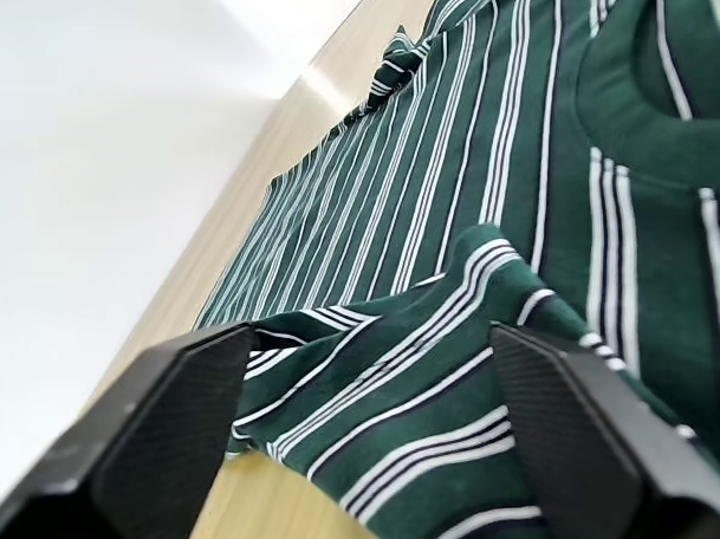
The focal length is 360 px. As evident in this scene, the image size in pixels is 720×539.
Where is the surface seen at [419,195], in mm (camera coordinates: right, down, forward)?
(32, -40, 196)

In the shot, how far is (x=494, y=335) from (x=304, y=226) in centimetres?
24.3

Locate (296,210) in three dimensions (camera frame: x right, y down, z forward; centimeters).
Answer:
(-6.2, -5.7, 35.2)

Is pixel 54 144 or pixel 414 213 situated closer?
pixel 414 213

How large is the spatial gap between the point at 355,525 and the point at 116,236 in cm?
60.8

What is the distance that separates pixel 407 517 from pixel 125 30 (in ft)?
2.646

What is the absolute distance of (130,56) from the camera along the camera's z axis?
0.618 meters

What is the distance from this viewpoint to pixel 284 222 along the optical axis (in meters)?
0.356

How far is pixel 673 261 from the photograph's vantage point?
9.0 cm

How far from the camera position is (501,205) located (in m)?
0.143

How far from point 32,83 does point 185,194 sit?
0.802ft

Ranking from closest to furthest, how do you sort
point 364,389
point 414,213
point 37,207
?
point 364,389, point 414,213, point 37,207

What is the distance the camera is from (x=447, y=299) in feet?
0.390

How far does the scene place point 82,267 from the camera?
1.763ft

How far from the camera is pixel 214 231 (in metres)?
0.556

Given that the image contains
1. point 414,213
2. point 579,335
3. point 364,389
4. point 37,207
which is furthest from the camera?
point 37,207

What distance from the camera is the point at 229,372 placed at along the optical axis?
0.085m

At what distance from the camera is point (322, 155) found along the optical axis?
15.16 inches

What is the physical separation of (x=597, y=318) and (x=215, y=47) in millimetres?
829

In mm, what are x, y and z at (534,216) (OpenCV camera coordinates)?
(62, -19, 128)

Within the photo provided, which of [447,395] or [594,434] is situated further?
[447,395]

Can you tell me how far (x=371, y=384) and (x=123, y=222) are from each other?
0.609 meters

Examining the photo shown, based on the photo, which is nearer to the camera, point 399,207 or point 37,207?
point 399,207
